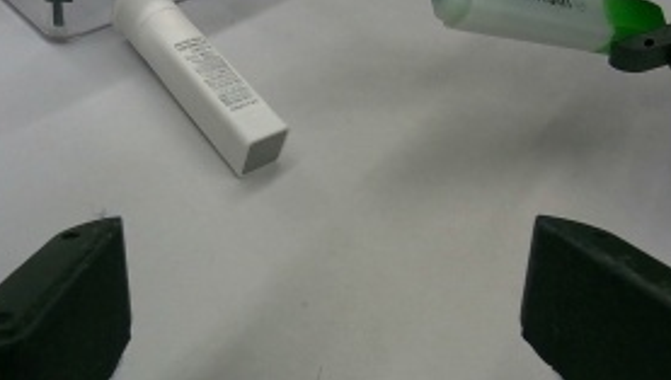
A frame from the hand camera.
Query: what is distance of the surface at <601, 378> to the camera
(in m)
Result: Around 0.082 meters
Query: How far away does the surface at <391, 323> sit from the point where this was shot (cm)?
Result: Around 17.1 centimeters
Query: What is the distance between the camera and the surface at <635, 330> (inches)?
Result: Around 3.0 inches
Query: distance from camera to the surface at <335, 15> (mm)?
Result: Around 281 millimeters
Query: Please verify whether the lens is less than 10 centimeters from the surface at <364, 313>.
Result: No
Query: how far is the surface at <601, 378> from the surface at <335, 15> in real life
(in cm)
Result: Around 23.6 centimeters
